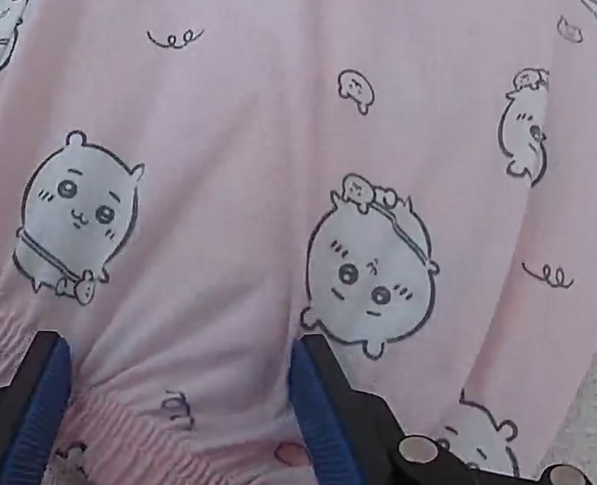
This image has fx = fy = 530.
1. Estimate the distance between the camera and the spot at pixel x=335, y=150. Measure in cm.
approx. 13.5cm
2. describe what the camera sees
A pink cloth item, likely a garment, printed with white cartoon characters and gathered at the lower left, with two black and blue gripper fingers in front of it.
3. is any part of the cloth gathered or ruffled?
Yes, there's a gathered, elastic-looking section at the lower left.
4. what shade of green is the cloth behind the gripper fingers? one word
Pink
